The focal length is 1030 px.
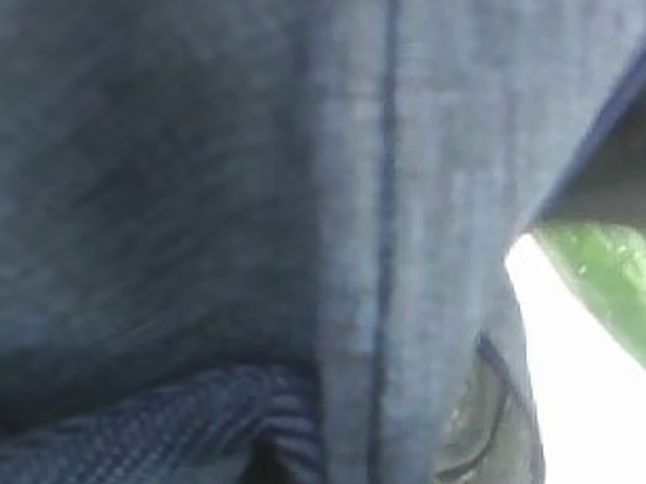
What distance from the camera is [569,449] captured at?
1.229 ft

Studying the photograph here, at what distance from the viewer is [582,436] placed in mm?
376

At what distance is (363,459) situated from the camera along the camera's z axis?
9.2cm

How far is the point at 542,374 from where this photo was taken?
37.1cm

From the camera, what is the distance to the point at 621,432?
38.1 centimetres
